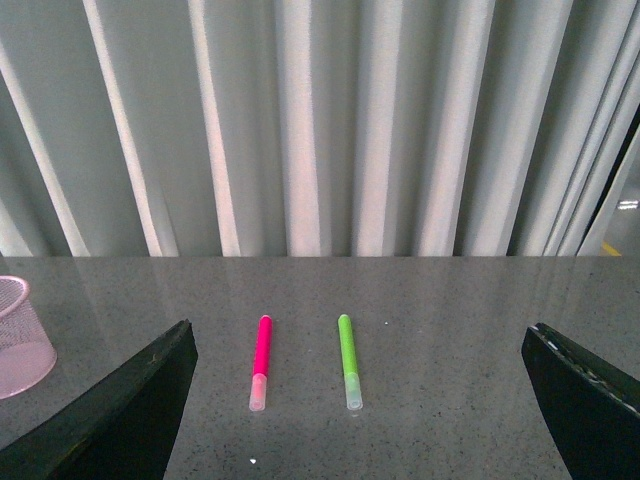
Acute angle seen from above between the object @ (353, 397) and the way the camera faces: 1 deg
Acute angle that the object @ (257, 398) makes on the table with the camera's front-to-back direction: 2 deg
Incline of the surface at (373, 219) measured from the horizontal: 84 deg
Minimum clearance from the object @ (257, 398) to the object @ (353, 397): 3.2 inches
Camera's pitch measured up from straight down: 62 deg
